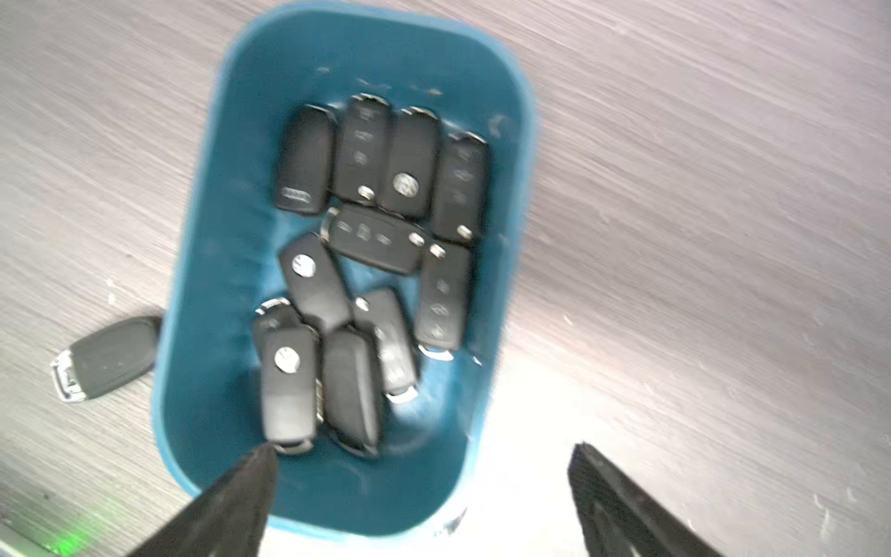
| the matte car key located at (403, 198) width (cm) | 3.1 |
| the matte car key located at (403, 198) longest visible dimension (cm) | 6.8 |
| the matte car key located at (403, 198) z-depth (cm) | 19.9 |
